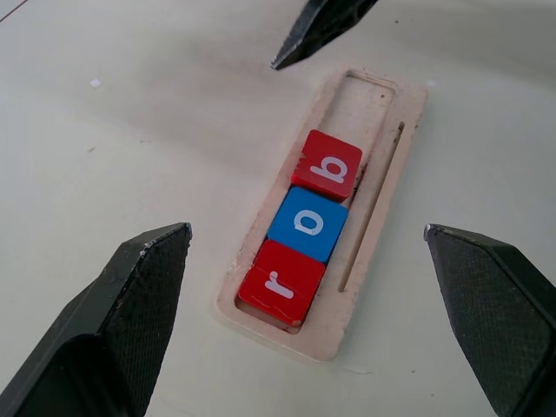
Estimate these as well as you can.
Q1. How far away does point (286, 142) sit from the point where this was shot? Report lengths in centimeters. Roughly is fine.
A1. 20 centimeters.

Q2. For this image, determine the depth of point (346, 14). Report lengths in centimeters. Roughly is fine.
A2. 14 centimeters.

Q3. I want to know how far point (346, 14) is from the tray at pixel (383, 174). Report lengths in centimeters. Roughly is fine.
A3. 8 centimeters.

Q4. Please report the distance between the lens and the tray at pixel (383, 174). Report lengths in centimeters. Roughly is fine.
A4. 18 centimeters.

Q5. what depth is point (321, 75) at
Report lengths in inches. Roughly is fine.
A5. 9 inches.

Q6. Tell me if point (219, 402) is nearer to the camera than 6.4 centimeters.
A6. No.

